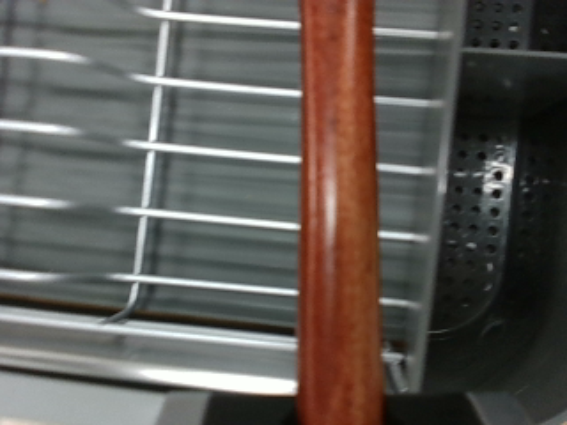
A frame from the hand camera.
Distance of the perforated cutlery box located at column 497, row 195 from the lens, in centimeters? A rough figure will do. I'd estimate 24 centimeters.
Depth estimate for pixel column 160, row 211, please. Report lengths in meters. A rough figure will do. Close to 0.25 meters.
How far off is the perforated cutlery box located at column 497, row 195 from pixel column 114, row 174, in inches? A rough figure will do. That's roughly 7 inches.
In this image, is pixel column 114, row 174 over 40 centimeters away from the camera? no
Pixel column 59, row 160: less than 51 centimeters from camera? yes
